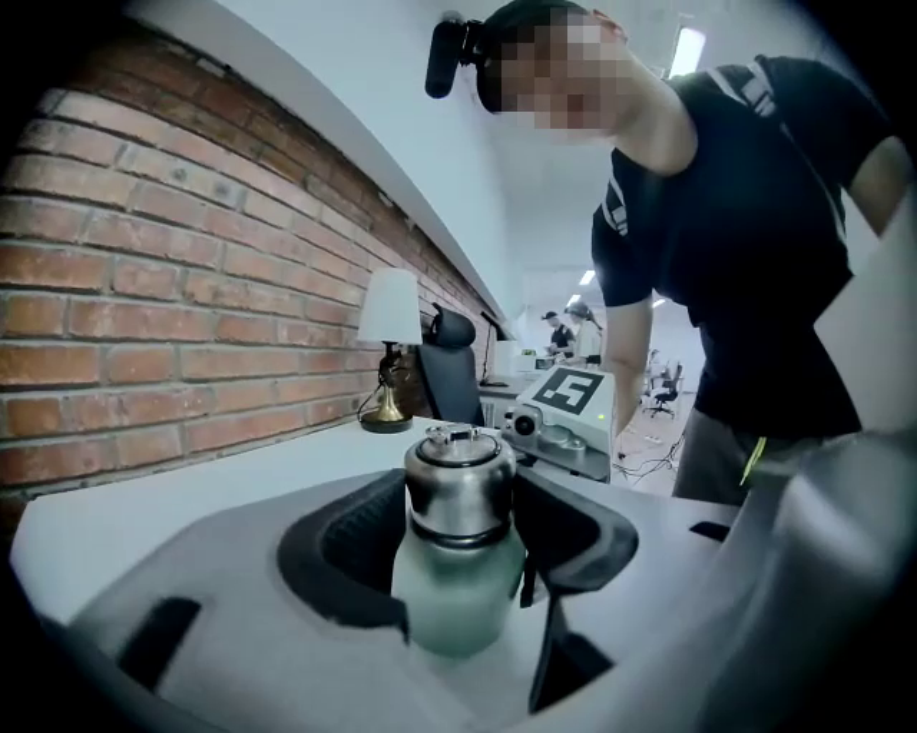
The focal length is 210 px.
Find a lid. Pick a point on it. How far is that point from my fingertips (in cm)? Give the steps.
Where the fingertips would meet: pixel (476, 463), depth ~ 11.0 cm
Lid: pixel (453, 447), depth ~ 10.3 cm
Forward = object depth - fingertip depth = 10.3 - 11.0 = -0.7 cm
Right of the fingertips ~ -1.2 cm
Down from the fingertips ~ -1.2 cm
Total distance = sqrt(forward**2 + right**2 + down**2) = sqrt((-0.7)**2 + (-1.2)**2 + (-1.2)**2) = 1.8 cm
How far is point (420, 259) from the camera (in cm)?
86.2
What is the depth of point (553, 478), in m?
0.093
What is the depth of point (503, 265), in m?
1.915
